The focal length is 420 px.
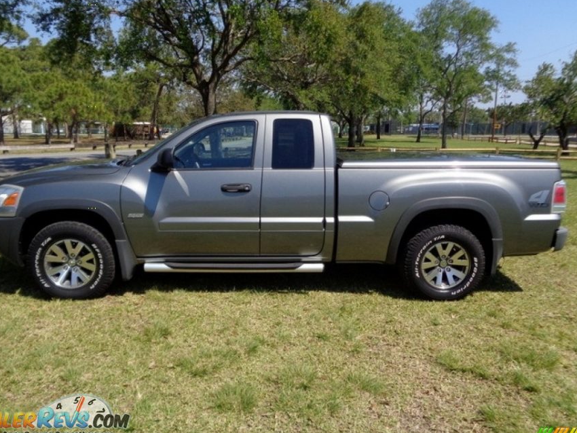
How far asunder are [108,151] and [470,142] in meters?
52.0

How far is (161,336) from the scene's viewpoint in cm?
347

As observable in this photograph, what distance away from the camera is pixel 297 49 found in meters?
18.7

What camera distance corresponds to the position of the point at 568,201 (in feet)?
32.3

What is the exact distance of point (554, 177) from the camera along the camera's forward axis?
159 inches

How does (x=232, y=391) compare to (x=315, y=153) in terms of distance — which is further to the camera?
(x=315, y=153)

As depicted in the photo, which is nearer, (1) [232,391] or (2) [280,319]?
(1) [232,391]

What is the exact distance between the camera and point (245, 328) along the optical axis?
363 cm

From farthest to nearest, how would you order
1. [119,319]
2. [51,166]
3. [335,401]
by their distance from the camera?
1. [51,166]
2. [119,319]
3. [335,401]

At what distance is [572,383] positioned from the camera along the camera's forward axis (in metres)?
2.96

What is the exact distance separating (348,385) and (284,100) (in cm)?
2324

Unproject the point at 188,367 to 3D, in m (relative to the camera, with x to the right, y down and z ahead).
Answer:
(-0.73, 1.09, 3.05)

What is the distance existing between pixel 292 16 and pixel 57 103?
101 feet

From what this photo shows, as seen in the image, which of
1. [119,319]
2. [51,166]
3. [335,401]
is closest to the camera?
[335,401]

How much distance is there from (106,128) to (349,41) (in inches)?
1742

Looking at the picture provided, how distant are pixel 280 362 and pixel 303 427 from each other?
2.23 ft

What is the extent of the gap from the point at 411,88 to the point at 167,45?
88.3 ft

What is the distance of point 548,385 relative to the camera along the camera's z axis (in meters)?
2.93

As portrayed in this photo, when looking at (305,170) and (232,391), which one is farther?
(305,170)

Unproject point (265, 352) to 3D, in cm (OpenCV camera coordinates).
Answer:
(-18, 105, 327)

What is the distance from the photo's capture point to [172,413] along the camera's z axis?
102 inches

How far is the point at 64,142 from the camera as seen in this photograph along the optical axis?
46.6m

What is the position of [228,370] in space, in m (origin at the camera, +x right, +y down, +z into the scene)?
(-0.43, 1.11, 3.04)
